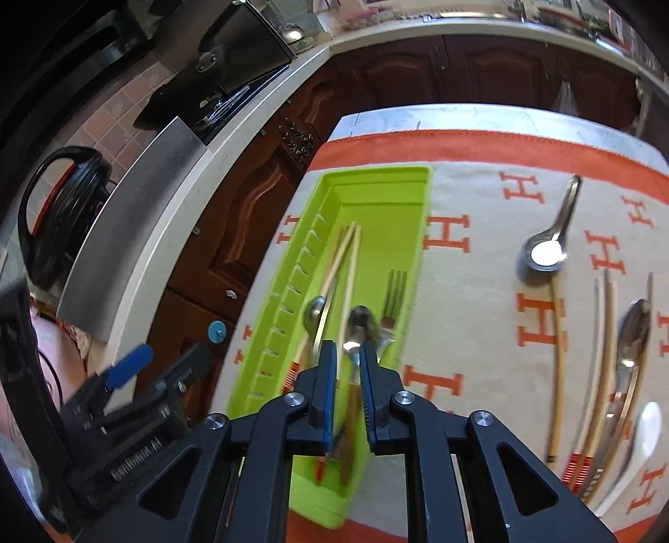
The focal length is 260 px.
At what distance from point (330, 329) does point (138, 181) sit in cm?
34.3

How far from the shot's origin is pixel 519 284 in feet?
0.591

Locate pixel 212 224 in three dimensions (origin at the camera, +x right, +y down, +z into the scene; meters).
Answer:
(-0.209, -0.097, 0.353)

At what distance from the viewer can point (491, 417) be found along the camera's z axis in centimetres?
6.4

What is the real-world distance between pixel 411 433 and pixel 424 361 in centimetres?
13.0

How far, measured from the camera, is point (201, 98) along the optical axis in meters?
0.445

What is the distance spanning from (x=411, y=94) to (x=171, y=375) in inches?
36.71

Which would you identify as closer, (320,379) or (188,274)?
(320,379)

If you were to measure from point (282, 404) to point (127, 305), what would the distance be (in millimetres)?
296

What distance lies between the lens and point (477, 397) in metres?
0.159

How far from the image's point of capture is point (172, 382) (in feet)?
0.365

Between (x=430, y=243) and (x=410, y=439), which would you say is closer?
(x=410, y=439)

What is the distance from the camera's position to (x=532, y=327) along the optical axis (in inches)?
6.38

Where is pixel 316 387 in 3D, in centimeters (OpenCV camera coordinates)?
(-1.0, 3.5, 8.4)

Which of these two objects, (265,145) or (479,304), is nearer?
(479,304)

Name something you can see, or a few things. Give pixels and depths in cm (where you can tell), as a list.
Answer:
- black pot lid (62, 209)
- metal spoon (358, 326): 20.2 cm
- lime green utensil tray (375, 188): 25.3 cm
- fork (396, 293): 21.7 cm

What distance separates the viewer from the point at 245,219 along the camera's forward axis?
1.398 feet

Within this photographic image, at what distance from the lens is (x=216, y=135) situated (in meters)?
0.380
